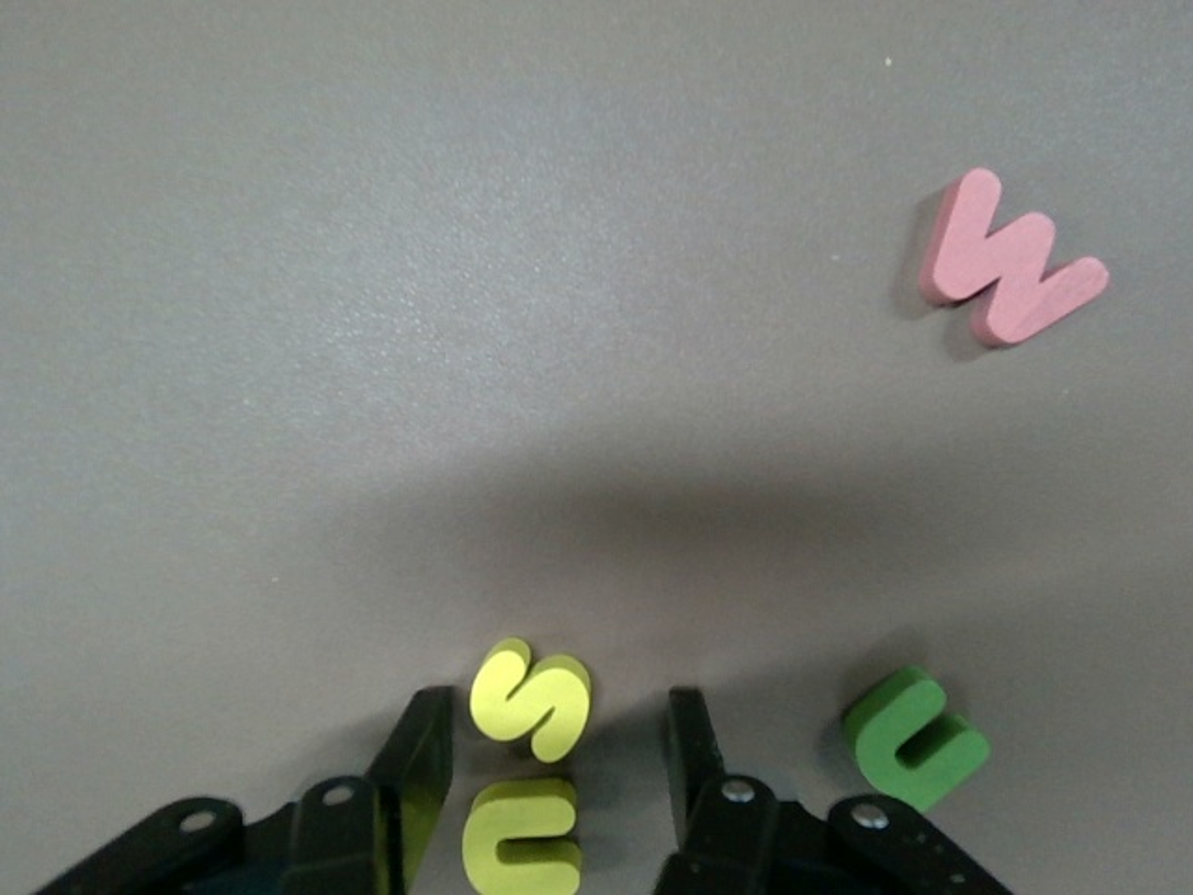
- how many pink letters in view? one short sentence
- There is one pink letter.
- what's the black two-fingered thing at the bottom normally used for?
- gripping and picking up objects
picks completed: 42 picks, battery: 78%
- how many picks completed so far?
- 42 picks
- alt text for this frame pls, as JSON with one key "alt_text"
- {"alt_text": "Colorful toy letters on a plain grey surface, with black gripper fingers at the bottom edge"}
